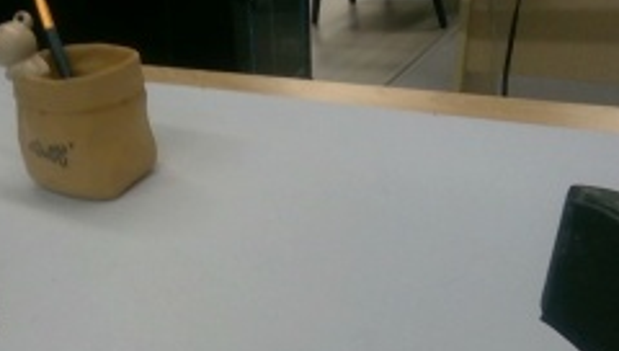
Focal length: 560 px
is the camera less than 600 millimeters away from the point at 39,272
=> Yep
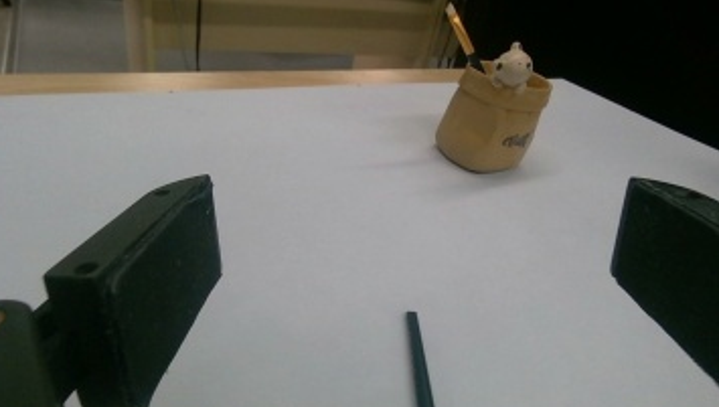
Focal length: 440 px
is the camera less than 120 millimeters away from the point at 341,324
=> Nope
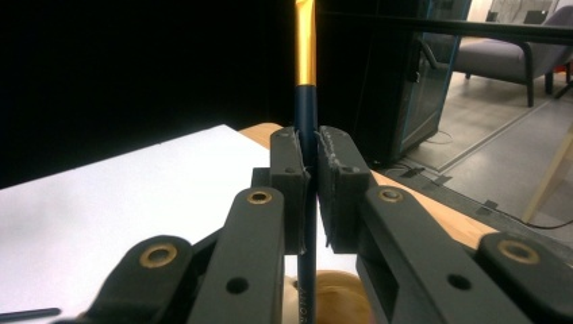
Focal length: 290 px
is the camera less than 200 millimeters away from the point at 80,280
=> Nope
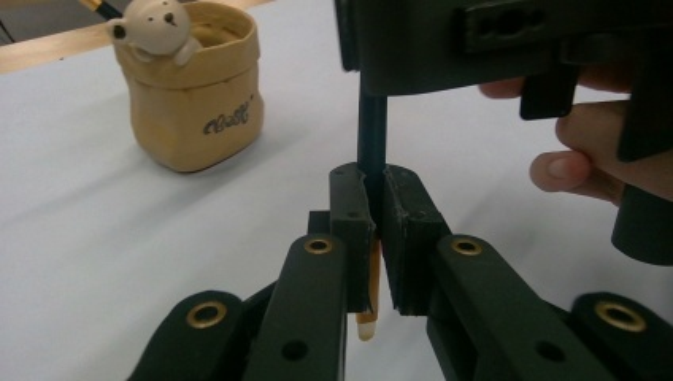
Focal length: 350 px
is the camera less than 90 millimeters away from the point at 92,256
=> Nope
